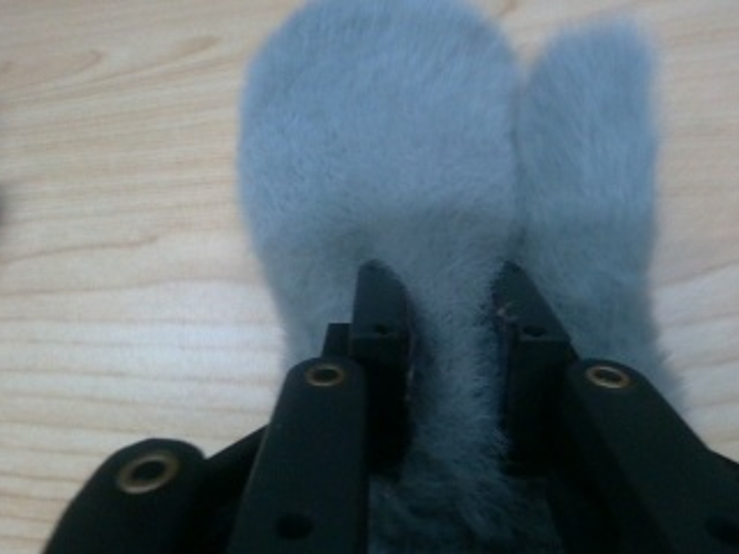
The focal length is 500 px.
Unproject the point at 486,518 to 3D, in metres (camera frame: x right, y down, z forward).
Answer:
(0.019, 0.039, 0.081)

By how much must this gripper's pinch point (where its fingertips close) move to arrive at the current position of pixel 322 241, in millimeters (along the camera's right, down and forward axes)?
(-25, -17, 14)

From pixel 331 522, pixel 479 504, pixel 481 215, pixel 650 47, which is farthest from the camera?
pixel 650 47

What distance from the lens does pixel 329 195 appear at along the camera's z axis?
5.17 inches

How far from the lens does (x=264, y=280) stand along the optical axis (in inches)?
5.31

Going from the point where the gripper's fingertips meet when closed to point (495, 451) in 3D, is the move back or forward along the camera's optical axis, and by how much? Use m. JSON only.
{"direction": "back", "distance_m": 0.027}

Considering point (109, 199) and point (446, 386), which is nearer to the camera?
point (446, 386)

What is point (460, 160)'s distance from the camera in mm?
129

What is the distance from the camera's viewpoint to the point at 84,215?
166 mm

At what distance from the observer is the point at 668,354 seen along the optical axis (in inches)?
4.24

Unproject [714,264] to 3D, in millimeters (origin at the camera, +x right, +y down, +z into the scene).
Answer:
(87, -3, 123)

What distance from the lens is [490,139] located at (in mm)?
131

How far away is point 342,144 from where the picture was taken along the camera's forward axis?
0.448 ft

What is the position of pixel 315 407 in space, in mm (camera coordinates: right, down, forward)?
(-7, 17, 67)

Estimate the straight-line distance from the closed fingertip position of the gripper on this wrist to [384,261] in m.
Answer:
0.016

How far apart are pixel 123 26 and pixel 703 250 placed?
0.772ft

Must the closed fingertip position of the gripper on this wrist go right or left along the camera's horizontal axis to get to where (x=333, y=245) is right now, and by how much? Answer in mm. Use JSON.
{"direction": "left", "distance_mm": 21}

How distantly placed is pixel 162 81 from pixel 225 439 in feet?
0.467

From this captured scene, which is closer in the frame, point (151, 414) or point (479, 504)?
point (479, 504)

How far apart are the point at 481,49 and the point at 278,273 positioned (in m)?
0.089

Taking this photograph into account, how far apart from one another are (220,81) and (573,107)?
12.9cm

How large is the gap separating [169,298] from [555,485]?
0.372ft

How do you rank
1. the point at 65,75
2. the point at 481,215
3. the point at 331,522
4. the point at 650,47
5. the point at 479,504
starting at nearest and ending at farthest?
1. the point at 331,522
2. the point at 479,504
3. the point at 481,215
4. the point at 650,47
5. the point at 65,75

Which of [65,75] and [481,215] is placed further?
[65,75]

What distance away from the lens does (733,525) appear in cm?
4.7

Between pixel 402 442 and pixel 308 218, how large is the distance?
68mm

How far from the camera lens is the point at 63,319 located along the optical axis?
0.148 m
